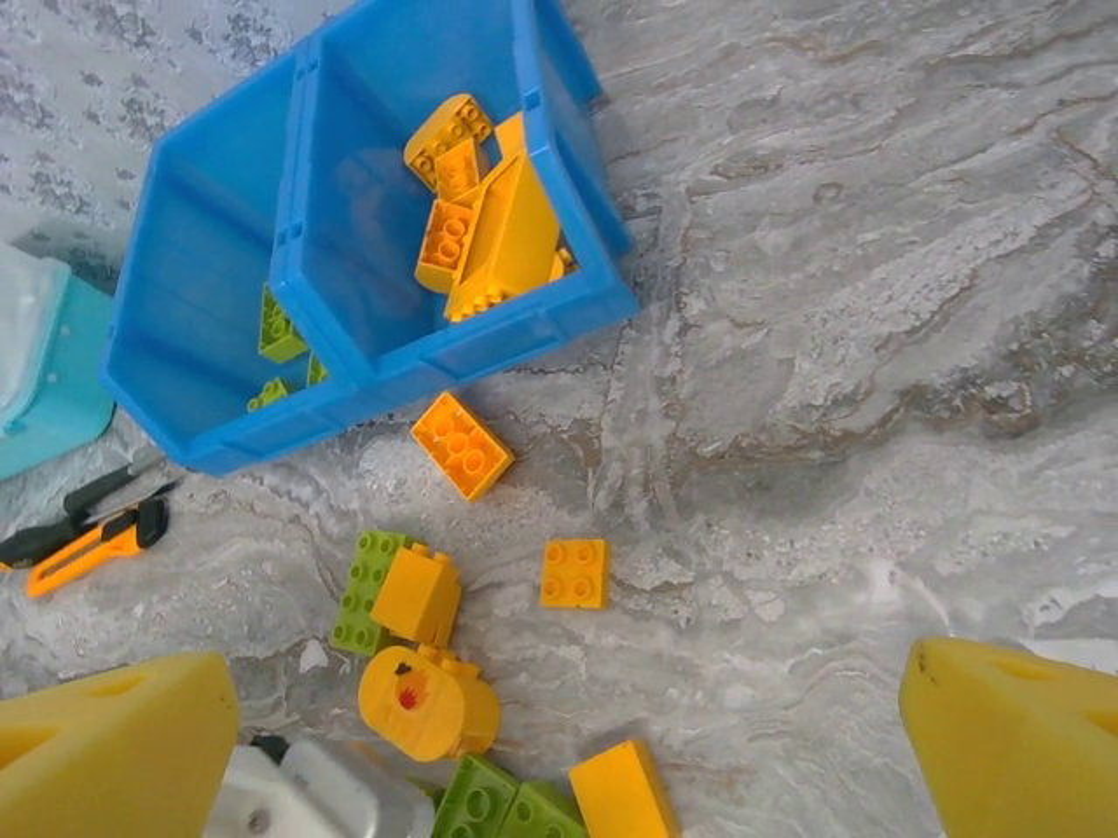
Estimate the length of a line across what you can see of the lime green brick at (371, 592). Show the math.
True size ≈ 6.1 cm
Endpoints: (360, 651), (383, 533)
Apparent size = sqrt((383 - 360)^2 + (651 - 533)^2) = 120 px
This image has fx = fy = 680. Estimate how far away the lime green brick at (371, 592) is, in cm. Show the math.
Distance = focal length * true size / apparent size = 680 * 6.1 / 120 = 34.6 cm
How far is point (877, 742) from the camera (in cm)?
24.8
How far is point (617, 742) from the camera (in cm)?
29.2
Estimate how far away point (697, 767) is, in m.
0.273
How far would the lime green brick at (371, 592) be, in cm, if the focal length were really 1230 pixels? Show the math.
Distance = focal length * true size / apparent size = 1230 * 6.1 / 120 = 62.5 cm
